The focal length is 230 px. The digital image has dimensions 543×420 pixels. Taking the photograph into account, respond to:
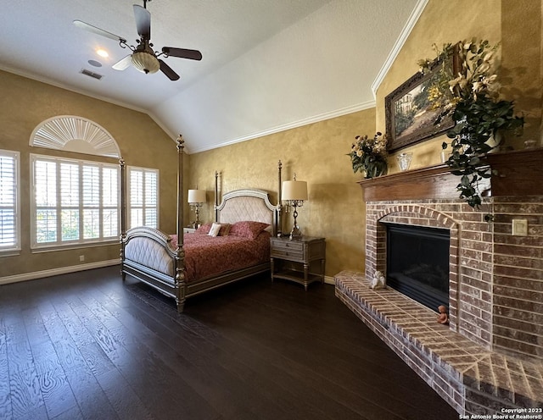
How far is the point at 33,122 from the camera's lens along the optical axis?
4297 millimetres

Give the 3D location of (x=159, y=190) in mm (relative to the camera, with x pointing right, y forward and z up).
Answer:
(-2985, 6109, 529)

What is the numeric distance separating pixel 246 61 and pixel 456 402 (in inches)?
183

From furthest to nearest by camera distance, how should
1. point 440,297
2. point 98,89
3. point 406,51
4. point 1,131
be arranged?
point 98,89
point 1,131
point 406,51
point 440,297

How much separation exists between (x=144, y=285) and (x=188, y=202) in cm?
284

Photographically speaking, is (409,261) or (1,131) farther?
(1,131)

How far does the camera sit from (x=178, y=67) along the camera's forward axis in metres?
4.04

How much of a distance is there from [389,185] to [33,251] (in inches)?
240

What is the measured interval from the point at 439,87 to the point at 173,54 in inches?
105

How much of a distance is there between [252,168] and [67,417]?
4495 mm

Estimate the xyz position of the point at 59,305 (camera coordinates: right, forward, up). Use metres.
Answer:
(-2.89, 3.15, -1.31)

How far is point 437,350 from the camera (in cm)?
167

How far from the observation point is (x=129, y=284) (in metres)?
3.99

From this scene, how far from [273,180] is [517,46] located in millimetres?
3702

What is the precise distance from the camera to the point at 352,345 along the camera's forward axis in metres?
2.24

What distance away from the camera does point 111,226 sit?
529cm

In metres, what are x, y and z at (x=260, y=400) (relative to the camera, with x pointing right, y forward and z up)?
(-0.07, 1.61, -1.34)

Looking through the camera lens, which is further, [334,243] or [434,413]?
[334,243]

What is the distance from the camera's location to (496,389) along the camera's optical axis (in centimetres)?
135

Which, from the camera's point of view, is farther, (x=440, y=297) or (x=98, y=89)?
(x=98, y=89)

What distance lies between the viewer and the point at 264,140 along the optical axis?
5.03m

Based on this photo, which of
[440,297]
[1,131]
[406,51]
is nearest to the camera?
[440,297]

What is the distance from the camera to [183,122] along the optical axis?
5820mm
